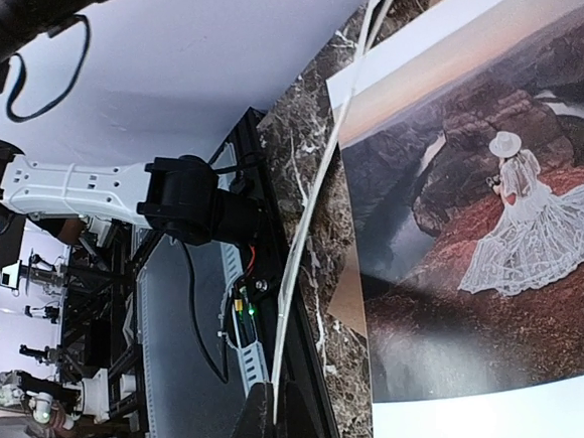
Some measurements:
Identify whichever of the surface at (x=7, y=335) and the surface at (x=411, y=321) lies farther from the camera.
surface at (x=7, y=335)
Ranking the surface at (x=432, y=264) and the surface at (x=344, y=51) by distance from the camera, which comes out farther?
surface at (x=344, y=51)
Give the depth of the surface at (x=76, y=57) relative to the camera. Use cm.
40.1
